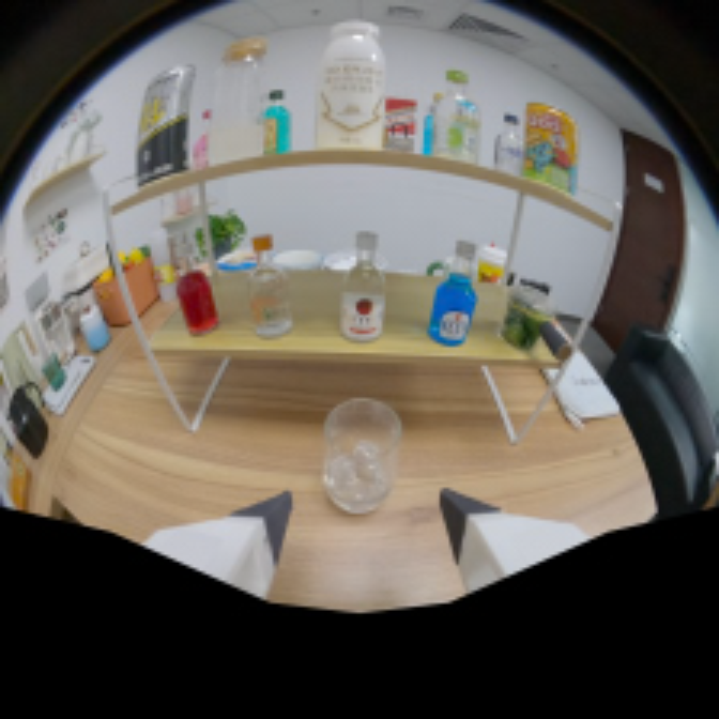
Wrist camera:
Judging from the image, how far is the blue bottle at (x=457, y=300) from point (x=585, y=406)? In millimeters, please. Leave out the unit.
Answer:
387
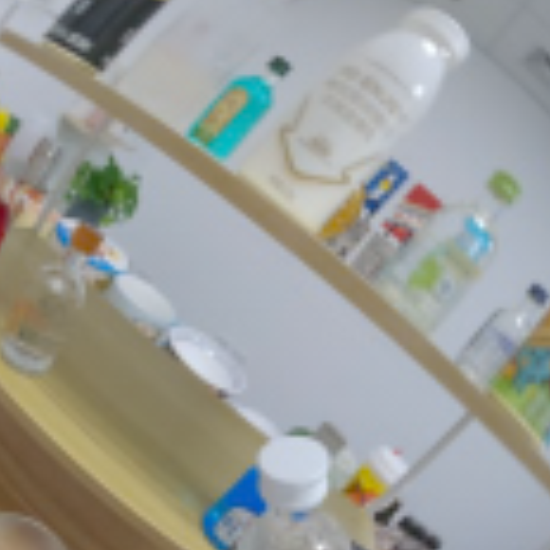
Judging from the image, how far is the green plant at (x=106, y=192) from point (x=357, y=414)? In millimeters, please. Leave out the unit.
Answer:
1601
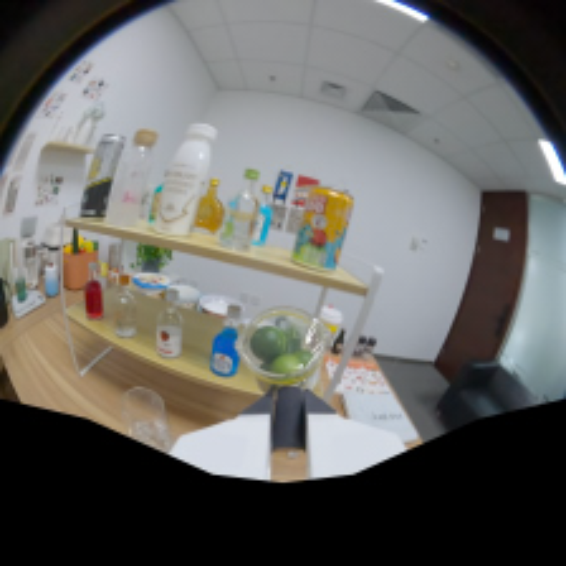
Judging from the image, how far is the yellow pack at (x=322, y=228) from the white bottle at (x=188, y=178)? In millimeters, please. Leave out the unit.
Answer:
163
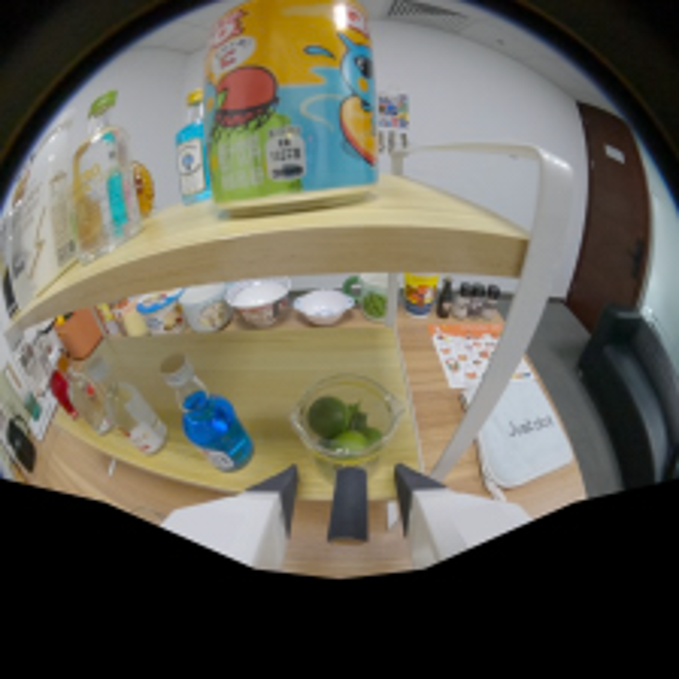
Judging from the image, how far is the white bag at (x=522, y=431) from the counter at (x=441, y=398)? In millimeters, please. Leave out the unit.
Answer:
155
